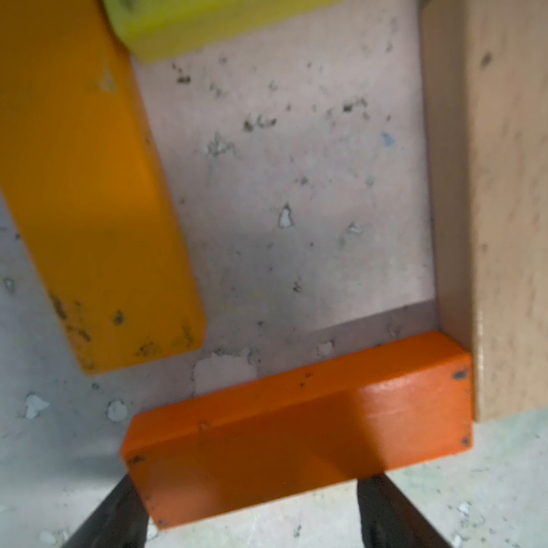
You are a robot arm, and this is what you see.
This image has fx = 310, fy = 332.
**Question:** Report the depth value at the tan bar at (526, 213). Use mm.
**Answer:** It's about 64 mm away.

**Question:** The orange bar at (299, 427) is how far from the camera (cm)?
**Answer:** 7.7 cm or so.

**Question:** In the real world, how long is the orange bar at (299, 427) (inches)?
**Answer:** Somewhere around 3.5 in.

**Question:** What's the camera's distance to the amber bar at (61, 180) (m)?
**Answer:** That's 0.058 m.

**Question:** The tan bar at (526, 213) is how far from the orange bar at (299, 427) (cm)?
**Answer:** Roughly 6.6 cm in a straight line.

